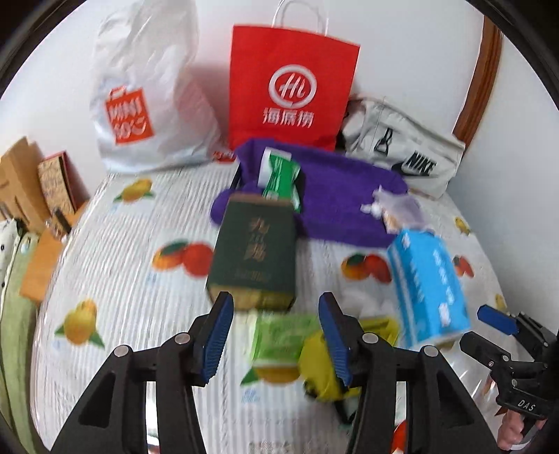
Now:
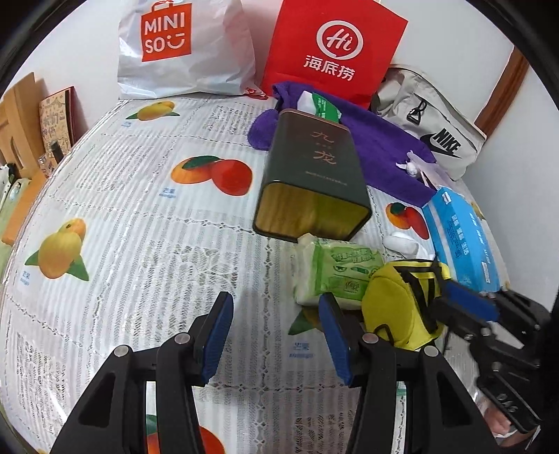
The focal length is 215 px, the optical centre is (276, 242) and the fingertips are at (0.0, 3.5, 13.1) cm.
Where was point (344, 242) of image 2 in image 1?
[284, 313]
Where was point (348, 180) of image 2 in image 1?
[274, 270]
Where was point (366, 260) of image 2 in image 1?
[302, 327]
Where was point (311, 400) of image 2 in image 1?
[260, 431]
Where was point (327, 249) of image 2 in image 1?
[266, 323]
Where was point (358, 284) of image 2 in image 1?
[293, 348]
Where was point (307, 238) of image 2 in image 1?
[253, 314]
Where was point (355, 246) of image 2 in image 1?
[293, 316]
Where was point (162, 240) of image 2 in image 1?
[151, 318]
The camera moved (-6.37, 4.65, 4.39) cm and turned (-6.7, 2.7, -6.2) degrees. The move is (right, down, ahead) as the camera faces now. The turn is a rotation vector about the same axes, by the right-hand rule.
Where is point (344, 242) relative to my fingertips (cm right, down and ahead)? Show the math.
Match in image 1: (284, 313)
Lens distortion: small
Without the rotation = (284, 313) rotated by (6.7, -2.7, 6.2) degrees = (268, 286)
Shift in x = 268 − 344 = -76 px
Pixels from centre = 268 − 276 = -8 px
Depth = (focal length × move right − pixels from centre × move ahead) / shift = (215 × (-6.37) − (-8) × 4.39) / (-76) = (-1369.55 − (-35.12)) / (-76) = -1334.43 / (-76) = 17.6 cm
Right of the camera ≈ 5.7 cm
Down from the camera ≈ 0.0 cm
Offset = (right, down, depth) − fingertips = (5.7, 0.0, 17.6) − (0.0, 3.5, 13.1) = (5.7, -3.5, 4.5) cm
Between the fingers? no
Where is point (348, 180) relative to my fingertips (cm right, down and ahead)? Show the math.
Match in image 1: (274, 270)
Lens distortion: small
Without the rotation = (274, 270) rotated by (6.7, -2.7, 6.2) degrees = (262, 244)
Shift in x = 262 − 348 = -86 px
Pixels from centre = 262 − 276 = -14 px
Depth = (focal length × move right − pixels from centre × move ahead) / shift = (215 × (-6.37) − (-14) × 4.39) / (-86) = (-1369.55 − (-61.46)) / (-86) = -1308.09 / (-86) = 15.2 cm
Right of the camera ≈ 5.5 cm
Down from the camera ≈ -4.8 cm
Offset = (right, down, depth) − fingertips = (5.5, -4.8, 15.2) − (0.0, 3.5, 13.1) = (5.5, -8.3, 2.1) cm
Between the fingers? no
